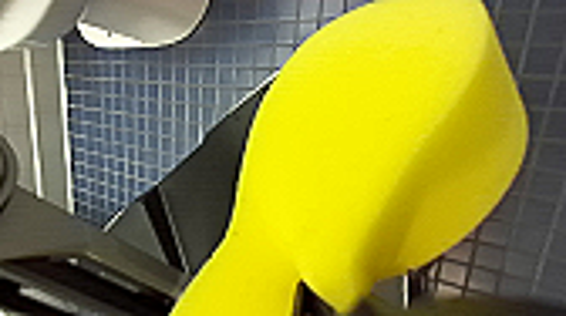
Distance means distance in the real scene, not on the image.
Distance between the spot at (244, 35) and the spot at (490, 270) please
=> 0.728 meters
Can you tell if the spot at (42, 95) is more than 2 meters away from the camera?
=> nope
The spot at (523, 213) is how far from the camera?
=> 0.517 meters
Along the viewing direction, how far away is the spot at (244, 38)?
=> 0.723 meters
